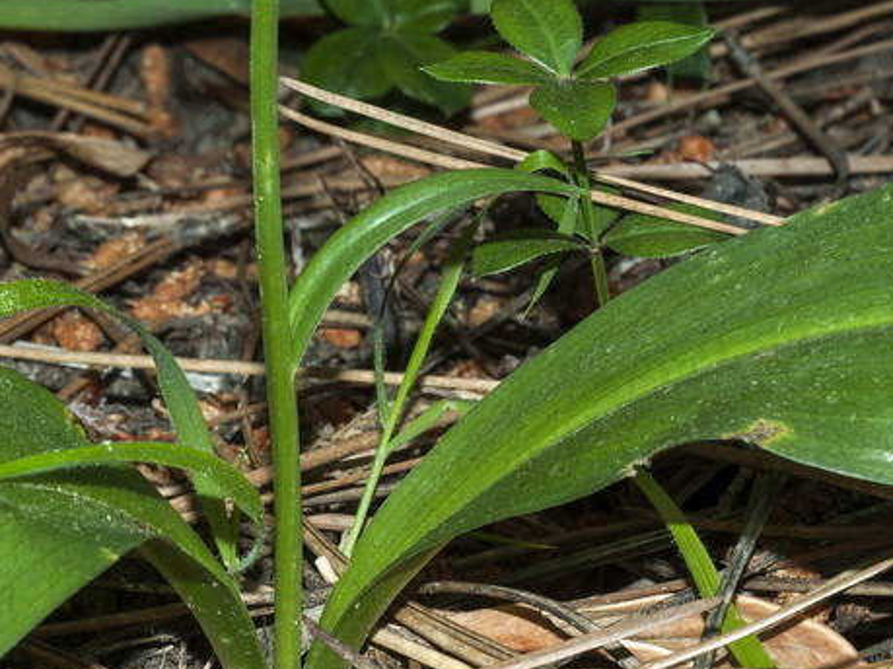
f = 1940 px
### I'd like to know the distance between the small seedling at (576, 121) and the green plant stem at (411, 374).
approx 1.9 inches

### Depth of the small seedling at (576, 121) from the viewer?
The depth is 11.4 inches.

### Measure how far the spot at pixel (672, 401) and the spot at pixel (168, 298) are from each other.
Just about 5.7 inches.

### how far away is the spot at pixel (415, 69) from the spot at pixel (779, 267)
Looks like 5.6 inches.

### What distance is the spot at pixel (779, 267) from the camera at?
Around 10.9 inches.

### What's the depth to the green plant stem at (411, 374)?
Roughly 12.1 inches from the viewpoint.

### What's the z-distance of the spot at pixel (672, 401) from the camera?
Its depth is about 10.6 inches.

